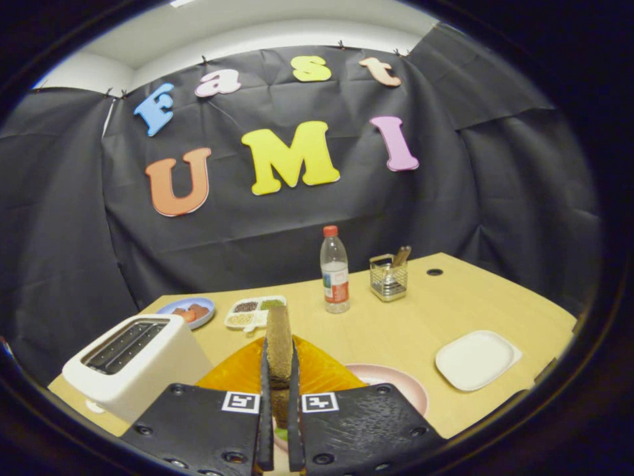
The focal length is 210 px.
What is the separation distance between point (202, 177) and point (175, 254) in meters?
0.39

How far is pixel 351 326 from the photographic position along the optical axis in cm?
41.8

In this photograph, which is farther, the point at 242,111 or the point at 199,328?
the point at 242,111

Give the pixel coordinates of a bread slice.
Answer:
[279,340]

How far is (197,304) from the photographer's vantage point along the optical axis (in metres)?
0.56

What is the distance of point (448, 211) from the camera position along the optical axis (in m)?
0.86

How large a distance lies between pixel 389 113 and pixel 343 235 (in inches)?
27.92

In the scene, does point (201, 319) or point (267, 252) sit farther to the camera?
point (267, 252)

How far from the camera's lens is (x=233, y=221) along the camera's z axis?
0.79 m

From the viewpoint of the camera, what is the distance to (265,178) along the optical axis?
2.610 ft

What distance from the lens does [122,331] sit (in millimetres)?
166

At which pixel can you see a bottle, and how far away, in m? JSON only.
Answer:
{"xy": [334, 271], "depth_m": 0.468}

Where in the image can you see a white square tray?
[477, 359]

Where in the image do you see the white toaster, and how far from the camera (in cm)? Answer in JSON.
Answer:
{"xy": [137, 367], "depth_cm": 10.4}

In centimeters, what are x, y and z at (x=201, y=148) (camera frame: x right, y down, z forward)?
(-47.7, -44.8, 73.6)

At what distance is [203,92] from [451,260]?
1341 millimetres

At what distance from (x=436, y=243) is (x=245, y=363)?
1011mm

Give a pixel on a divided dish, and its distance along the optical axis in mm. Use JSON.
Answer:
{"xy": [254, 312], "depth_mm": 504}

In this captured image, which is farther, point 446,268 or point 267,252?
point 267,252

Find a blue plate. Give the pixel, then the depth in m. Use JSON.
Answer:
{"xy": [187, 311], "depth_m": 0.503}

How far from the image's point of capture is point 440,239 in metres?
0.89

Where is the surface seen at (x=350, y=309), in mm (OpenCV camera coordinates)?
(86, 199, 489)

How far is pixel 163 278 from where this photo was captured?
29.81 inches
